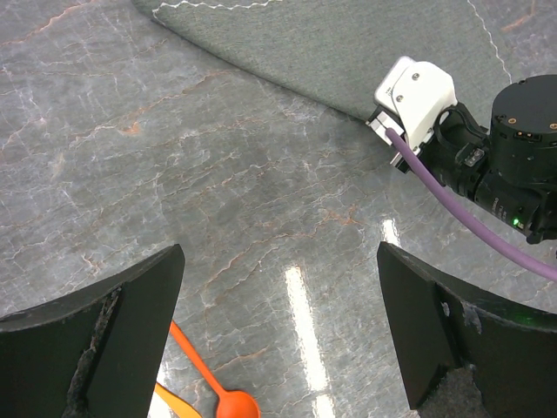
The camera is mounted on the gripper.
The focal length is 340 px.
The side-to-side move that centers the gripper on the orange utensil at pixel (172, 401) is 10.6 cm left.
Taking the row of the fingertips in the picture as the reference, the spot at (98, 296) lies below it.
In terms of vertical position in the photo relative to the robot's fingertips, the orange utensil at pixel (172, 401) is further down.
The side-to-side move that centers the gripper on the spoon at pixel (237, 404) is 4.5 cm left.
